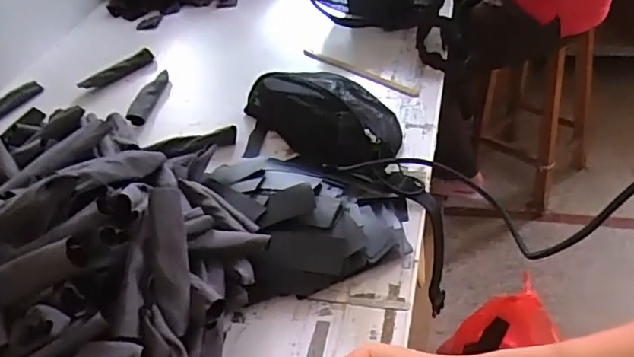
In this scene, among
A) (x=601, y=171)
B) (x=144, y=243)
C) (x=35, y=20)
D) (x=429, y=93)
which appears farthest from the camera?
(x=601, y=171)

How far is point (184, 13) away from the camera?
123.8 cm

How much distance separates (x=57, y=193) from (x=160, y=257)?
12.7cm

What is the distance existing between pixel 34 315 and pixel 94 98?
2.089 feet

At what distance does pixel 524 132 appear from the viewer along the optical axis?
6.106ft

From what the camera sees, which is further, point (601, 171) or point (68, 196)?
point (601, 171)

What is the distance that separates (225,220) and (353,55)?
598 mm

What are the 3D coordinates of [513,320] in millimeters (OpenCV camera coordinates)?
(449, 325, 1192)

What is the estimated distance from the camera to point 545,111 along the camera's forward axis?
1.572 m

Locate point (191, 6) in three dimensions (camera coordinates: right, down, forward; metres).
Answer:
(-0.291, -0.399, 1.234)

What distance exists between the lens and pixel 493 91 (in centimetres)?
164.7

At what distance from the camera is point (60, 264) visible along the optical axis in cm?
49.7

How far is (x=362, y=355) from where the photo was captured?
1.257ft

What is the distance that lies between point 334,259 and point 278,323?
0.312 ft

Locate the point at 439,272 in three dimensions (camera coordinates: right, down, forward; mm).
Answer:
(185, 143, 795)

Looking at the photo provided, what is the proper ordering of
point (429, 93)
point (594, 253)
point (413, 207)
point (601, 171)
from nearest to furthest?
1. point (413, 207)
2. point (429, 93)
3. point (594, 253)
4. point (601, 171)

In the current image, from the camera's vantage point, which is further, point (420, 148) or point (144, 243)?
point (420, 148)

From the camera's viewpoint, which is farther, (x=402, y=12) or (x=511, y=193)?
(x=511, y=193)

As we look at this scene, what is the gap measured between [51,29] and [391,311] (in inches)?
42.74

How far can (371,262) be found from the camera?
0.620 meters

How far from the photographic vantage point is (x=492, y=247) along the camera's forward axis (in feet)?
5.199

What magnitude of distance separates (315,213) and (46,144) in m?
0.366

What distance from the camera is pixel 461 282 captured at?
1517mm
